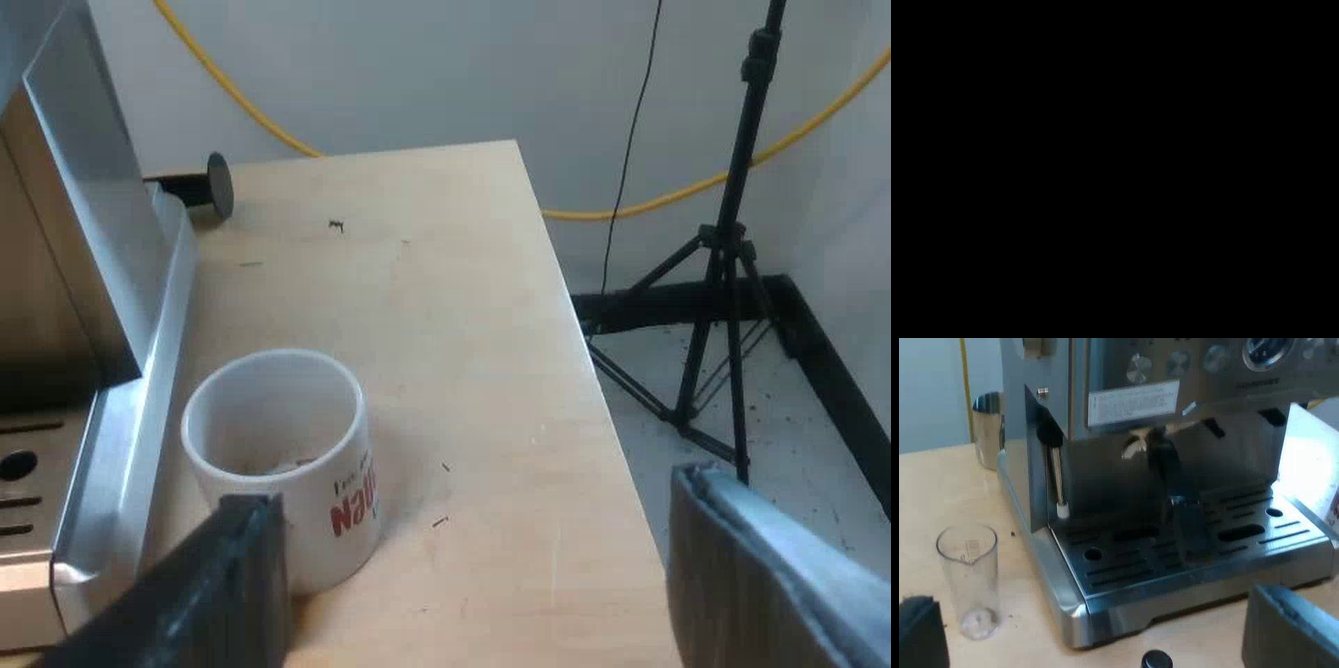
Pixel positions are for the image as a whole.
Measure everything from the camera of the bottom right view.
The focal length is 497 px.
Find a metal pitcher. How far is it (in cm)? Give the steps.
Position in the image: (988, 429)
Opposite edges: (986, 393), (990, 469)
Apparent size = sqrt((990 - 986)**2 + (469 - 393)**2) = 76 px
Actual size ~ 10.6 cm
Depth = focal length * actual size / apparent size = 497 * 10.6 / 76 = 69.3 cm
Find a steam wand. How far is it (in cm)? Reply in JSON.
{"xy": [1057, 482], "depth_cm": 49.0}
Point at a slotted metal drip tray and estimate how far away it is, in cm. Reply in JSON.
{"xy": [1162, 562], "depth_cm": 49.6}
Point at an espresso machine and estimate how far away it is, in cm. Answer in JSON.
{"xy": [1166, 469], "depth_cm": 37.4}
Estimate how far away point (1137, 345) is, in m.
0.323
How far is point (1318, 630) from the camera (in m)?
0.091
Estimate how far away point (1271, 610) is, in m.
0.104
